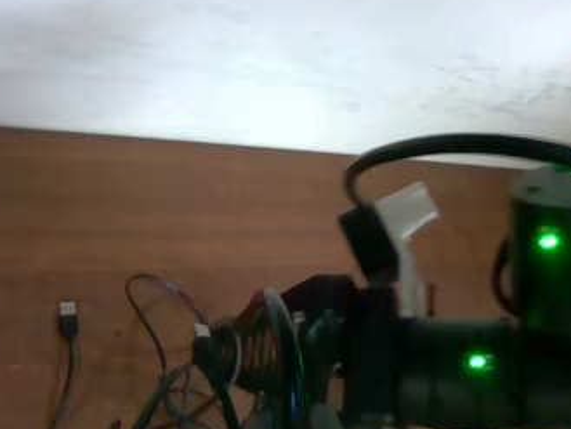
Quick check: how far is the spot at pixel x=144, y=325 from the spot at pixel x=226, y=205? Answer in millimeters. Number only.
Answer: 163
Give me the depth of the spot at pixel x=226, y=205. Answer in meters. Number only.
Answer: 0.631
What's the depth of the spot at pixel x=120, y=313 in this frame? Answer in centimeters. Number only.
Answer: 53.4
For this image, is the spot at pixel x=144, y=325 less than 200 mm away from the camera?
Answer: No
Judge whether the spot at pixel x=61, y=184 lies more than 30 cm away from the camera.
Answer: Yes
